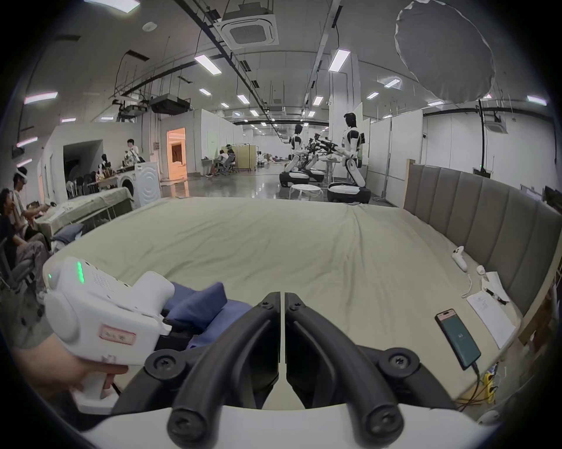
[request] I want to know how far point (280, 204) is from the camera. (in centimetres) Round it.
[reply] 100cm
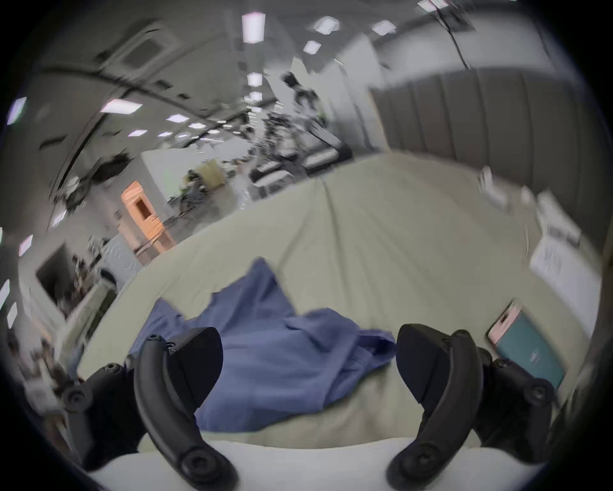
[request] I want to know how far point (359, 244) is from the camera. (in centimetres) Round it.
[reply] 39cm
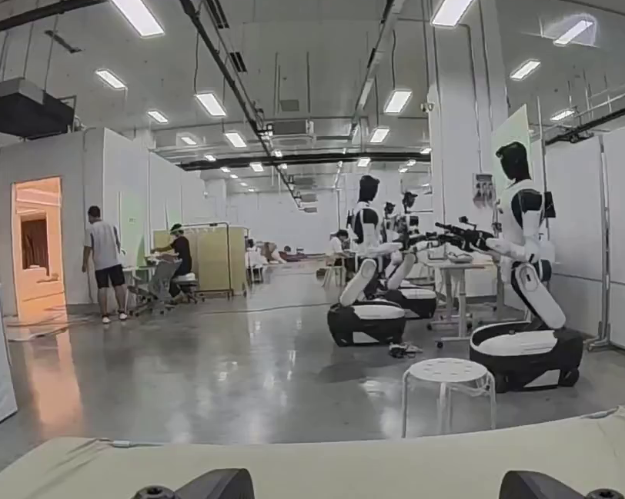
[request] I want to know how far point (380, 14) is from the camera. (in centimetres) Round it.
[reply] 679cm
